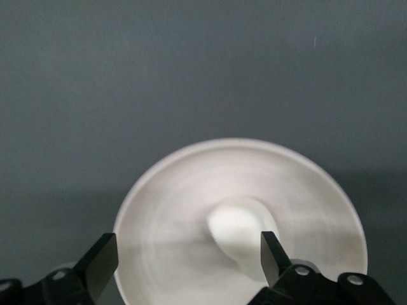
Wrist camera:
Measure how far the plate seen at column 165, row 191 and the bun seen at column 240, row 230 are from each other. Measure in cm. About 7 centimeters, straight-line.
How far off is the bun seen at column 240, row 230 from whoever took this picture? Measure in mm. Somewhere near 213 millimeters.
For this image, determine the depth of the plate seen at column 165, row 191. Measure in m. I'd say 0.21 meters.
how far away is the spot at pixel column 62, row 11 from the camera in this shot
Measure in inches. Somewhere near 8 inches.
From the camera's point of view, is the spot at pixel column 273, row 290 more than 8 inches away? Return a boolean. False
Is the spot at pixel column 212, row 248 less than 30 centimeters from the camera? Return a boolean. True
